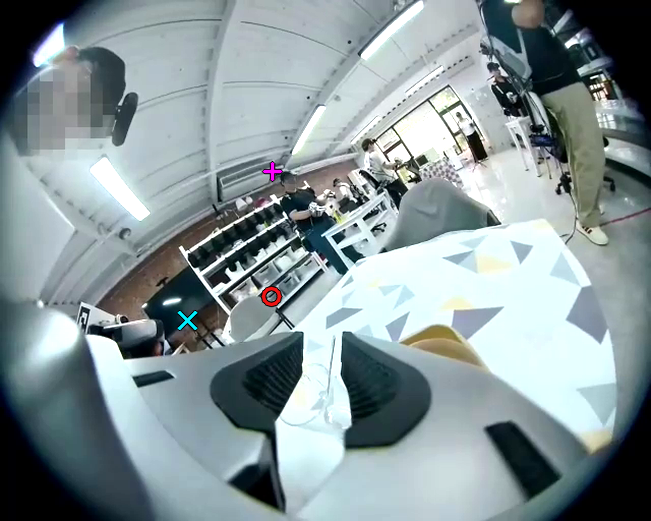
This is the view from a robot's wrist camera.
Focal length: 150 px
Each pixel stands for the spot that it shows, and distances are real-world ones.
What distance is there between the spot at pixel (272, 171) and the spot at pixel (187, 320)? That's roughly 3.48 m.
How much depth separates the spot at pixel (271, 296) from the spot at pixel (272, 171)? I'd say 0.50 m.
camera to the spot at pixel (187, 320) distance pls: The spot at pixel (187, 320) sits about 2.02 m away.
